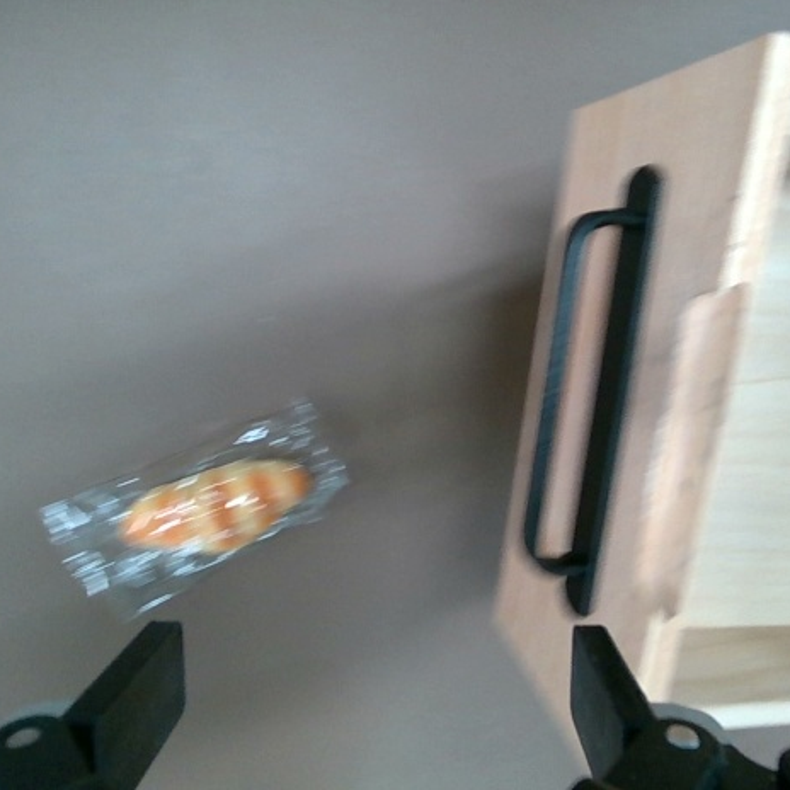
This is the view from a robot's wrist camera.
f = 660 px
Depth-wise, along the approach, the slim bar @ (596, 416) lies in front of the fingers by 5.3 in.
